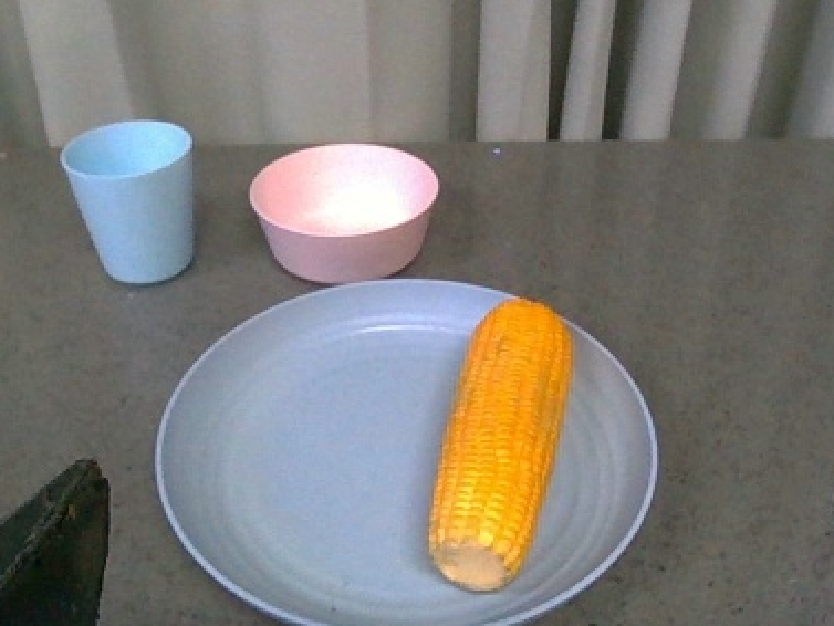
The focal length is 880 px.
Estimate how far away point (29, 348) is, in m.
0.501
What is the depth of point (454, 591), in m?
0.354
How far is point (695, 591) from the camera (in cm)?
36.1
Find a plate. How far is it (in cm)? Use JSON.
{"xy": [299, 436], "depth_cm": 42.9}
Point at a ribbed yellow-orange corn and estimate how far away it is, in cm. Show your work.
Position in the image: (512, 399)
Edge pixels: (448, 433), (553, 456)
Size in pixels = √((553 − 448)² + (456 − 433)²) = 107 px
Physical size ≈ 4.6 cm
Distance from the camera = focal length × physical size ÷ size in pixels = 880 × 4.6 ÷ 107 = 37.8 cm
